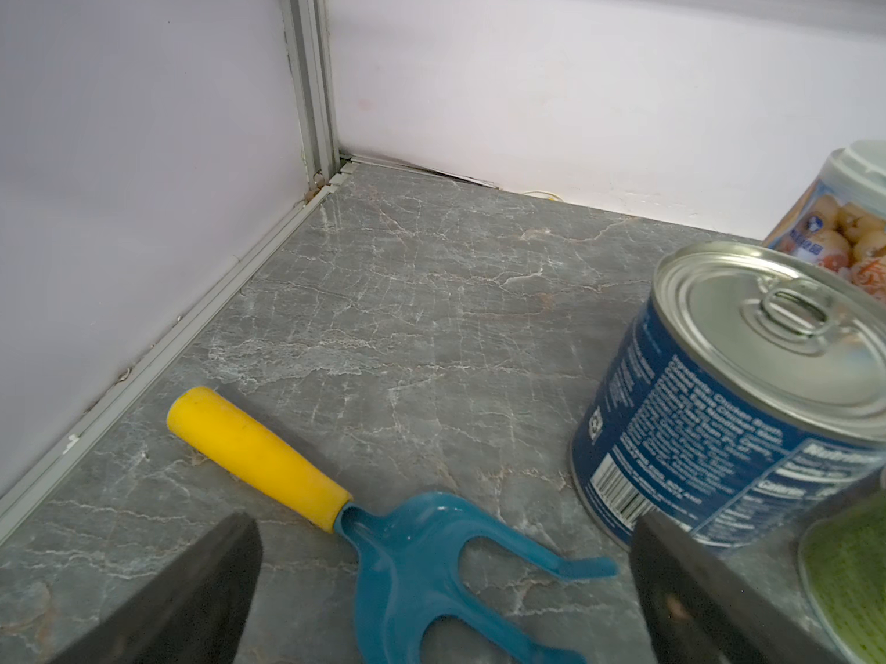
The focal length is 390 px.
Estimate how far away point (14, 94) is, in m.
0.19
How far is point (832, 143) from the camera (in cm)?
35.0
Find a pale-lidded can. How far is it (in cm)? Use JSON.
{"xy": [772, 384], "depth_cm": 11.5}
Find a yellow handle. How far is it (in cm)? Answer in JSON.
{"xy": [207, 421], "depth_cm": 19.1}
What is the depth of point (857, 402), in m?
0.11
